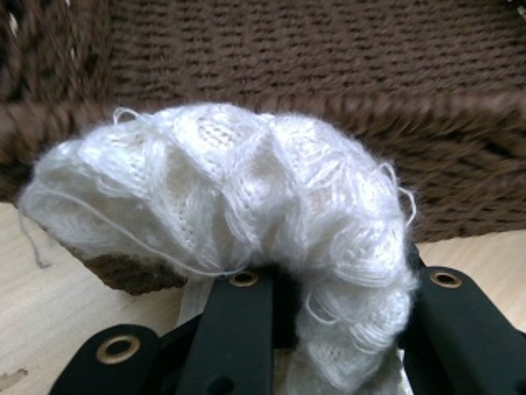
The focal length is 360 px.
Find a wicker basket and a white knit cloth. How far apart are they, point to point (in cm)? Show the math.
Wicker basket: pixel (469, 69), depth: about 28.9 cm
White knit cloth: pixel (219, 188), depth: about 6.3 cm
Gap in the image plane: about 18.8 cm
Depth gap = 28.9 - 6.3 = 22.6 cm
Straight-line distance = sqrt(gap in the image plane^2 + depth gap^2) = sqrt(18.8^2 + 22.6^2) = 29.4 cm
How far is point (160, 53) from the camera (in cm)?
24.2
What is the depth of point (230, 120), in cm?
6.2
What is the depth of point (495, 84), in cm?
28.6
